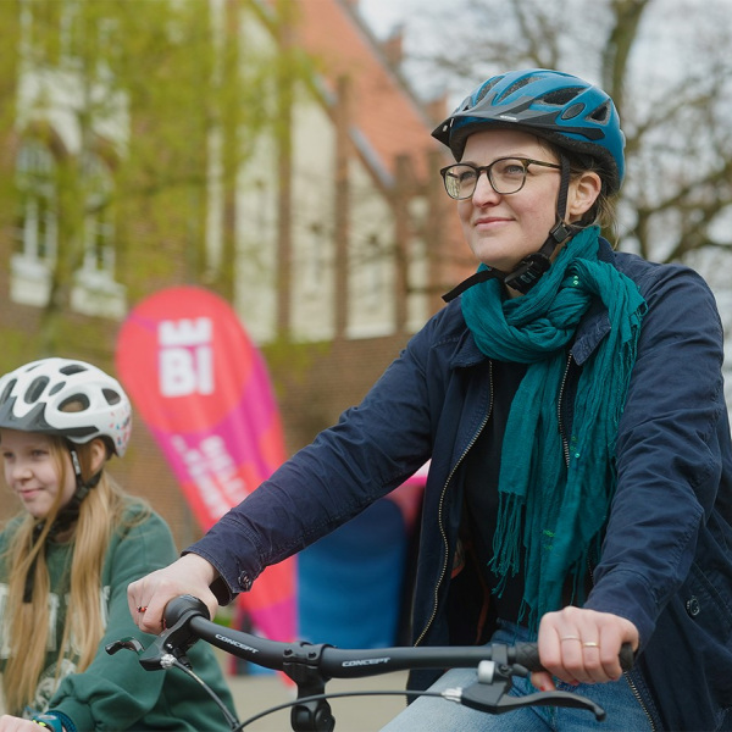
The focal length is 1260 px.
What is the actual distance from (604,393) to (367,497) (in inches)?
26.5

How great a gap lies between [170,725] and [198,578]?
133 centimetres

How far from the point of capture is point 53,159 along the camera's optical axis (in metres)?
15.4

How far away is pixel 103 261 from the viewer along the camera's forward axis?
581 inches

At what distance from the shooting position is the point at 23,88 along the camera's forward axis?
46.4 ft

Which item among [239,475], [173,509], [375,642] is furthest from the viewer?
[173,509]

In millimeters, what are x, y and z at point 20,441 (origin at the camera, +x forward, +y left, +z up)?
(4426, 1214, -263)

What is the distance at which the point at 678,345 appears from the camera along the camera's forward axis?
2682 millimetres

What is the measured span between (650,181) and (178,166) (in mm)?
6066

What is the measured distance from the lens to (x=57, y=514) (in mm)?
4312

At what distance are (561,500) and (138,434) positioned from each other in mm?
19465

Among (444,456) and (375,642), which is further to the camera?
(375,642)

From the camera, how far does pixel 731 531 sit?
2.78m

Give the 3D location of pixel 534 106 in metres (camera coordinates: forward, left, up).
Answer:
(2.96, -0.40, 0.61)

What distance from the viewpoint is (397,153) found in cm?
2773

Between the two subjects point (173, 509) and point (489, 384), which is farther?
point (173, 509)

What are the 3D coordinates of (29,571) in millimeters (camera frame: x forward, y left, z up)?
(4230, 1128, -690)

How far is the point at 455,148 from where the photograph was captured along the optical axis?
10.5 ft

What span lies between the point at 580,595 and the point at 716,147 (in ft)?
46.7

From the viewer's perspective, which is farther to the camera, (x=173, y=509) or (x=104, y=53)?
(x=173, y=509)

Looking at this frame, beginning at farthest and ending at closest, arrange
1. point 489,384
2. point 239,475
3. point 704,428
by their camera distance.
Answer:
point 239,475
point 489,384
point 704,428

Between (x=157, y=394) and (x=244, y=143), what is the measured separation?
569 centimetres

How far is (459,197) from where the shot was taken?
10.1 feet
